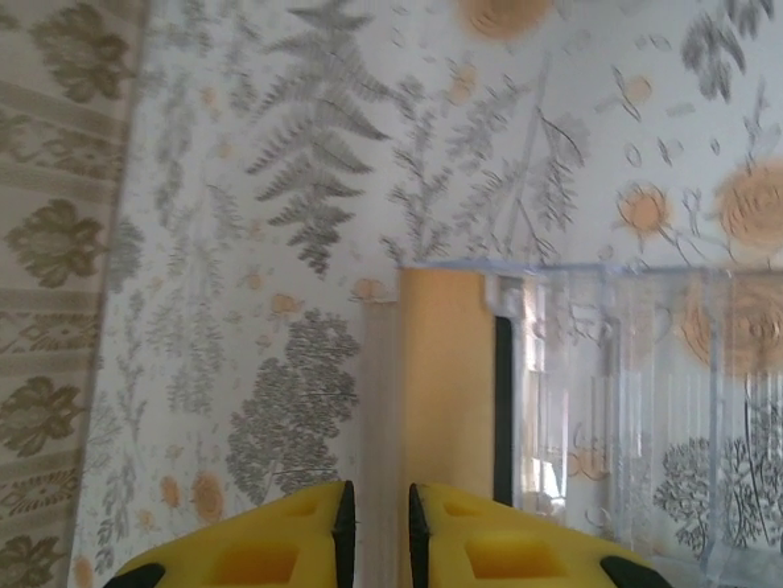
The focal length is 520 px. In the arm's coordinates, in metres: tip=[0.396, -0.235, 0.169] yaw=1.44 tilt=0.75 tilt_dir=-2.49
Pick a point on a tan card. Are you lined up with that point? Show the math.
Tan card: at (446, 383)
Where the gripper would land if it went straight down: (488, 454)
Offset right in the image ~ -0.005 m
Offset up in the image ~ 0.020 m
Image right, in the arm's axes = (cos(yaw), sin(yaw)) = (cos(1.44), sin(1.44)) = (0.130, 0.991)
Image up, in the arm's axes = (-sin(yaw), cos(yaw)) = (-0.991, 0.130)
Move = offset right * image right + offset up * image up = -0.005 * (0.130, 0.991) + 0.020 * (-0.991, 0.130) = (-0.020, -0.002) m
Goal = tip + move = (0.396, -0.235) + (-0.020, -0.002) = (0.376, -0.237) m
Length of the move = sqrt((-0.020)**2 + (-0.002)**2) = 0.02010 m
Lined up (within 0.02 m)? 0.02010 >= 0.02, so no
